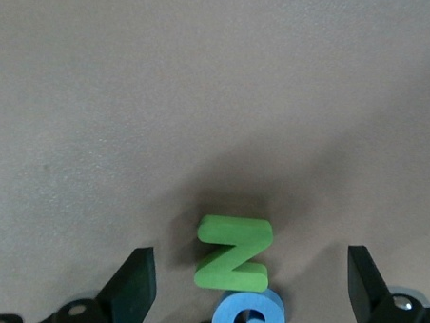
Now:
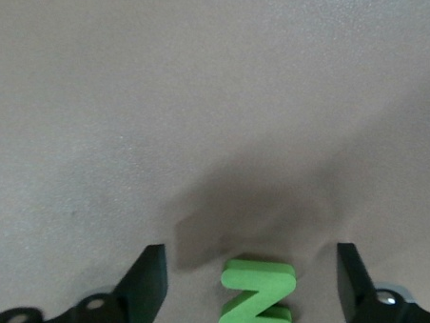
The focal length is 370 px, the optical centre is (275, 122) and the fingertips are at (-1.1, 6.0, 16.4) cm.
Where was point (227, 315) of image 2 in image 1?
[203, 270]
